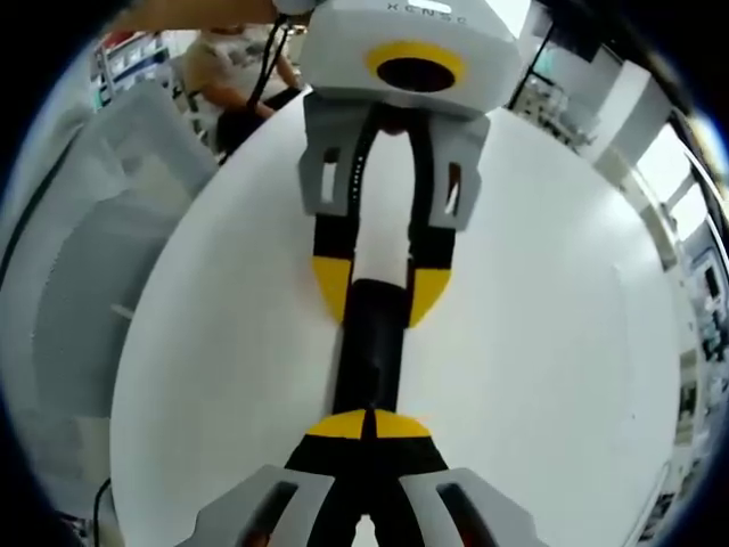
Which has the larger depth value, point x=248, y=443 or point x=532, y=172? point x=532, y=172
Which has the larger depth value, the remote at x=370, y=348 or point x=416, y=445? remote at x=370, y=348
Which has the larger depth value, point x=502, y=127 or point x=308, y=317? point x=502, y=127
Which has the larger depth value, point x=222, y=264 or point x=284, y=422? point x=222, y=264
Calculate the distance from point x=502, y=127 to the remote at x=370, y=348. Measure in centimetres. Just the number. 49.7
